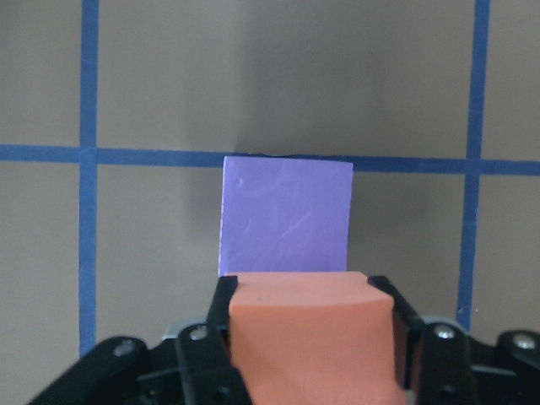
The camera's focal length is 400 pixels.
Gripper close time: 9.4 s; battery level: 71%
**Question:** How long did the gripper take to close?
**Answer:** 9.4 seconds

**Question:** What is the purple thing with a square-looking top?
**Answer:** A block

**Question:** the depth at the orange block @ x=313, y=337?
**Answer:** 12.1 centimetres

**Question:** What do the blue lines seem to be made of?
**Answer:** They seem to be made of adhesive tape.

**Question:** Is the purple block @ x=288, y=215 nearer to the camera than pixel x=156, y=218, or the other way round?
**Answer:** the purple block @ x=288, y=215

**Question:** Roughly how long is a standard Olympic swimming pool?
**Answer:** 50 metres

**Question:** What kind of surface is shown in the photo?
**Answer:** A flat, greyish-beige surface

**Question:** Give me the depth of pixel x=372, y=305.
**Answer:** 12.6 centimetres

